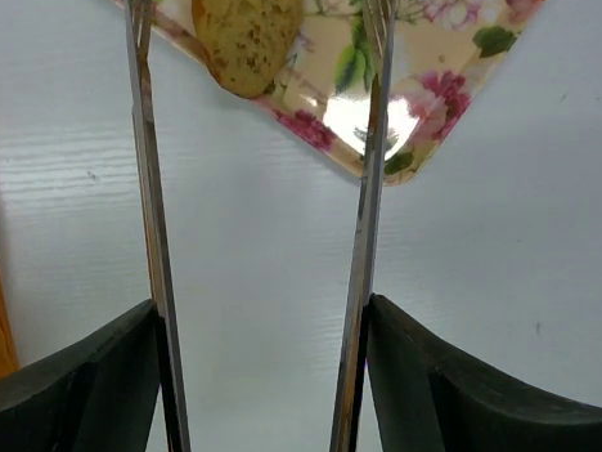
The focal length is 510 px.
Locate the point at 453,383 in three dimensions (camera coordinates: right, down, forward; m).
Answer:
(0.025, 0.026, 0.083)

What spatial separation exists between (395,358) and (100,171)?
0.19 metres

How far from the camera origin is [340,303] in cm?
27.0

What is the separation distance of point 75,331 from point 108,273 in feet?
0.12

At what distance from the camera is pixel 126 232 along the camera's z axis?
10.01 inches

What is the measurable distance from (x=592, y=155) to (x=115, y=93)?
9.88 inches

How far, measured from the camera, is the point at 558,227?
0.28m

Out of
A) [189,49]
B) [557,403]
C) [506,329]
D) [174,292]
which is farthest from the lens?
[506,329]

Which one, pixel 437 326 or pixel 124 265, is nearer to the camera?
pixel 124 265

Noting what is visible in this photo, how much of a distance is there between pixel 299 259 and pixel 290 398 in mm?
76

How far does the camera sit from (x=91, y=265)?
0.832ft

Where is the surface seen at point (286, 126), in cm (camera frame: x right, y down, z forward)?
(-0.7, -4.7, 24.3)

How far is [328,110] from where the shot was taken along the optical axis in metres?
0.26

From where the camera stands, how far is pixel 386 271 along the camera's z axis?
0.27m

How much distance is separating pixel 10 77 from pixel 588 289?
321mm

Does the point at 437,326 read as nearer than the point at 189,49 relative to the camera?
No

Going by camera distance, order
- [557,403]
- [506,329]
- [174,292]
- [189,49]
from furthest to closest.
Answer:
[506,329], [174,292], [189,49], [557,403]

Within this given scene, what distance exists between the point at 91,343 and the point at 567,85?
0.27 m

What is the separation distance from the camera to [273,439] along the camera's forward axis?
273 millimetres

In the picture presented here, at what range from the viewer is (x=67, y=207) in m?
0.25

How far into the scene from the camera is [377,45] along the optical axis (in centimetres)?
25.7

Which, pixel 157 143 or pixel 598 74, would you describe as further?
pixel 598 74

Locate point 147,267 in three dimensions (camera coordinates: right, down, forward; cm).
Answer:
(-7.9, 2.1, 25.7)
